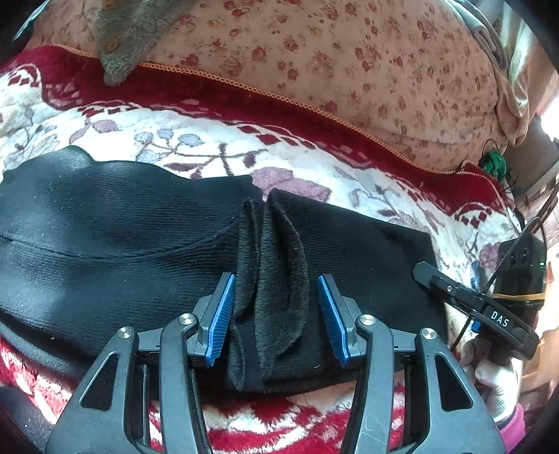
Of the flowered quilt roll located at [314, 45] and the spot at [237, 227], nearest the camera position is the spot at [237, 227].
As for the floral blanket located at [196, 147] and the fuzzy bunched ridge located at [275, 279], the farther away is the floral blanket.
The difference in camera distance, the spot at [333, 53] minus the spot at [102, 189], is 18.2cm.
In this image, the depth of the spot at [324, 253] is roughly 11.9cm.
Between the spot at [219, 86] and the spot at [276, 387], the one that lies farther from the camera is the spot at [219, 86].
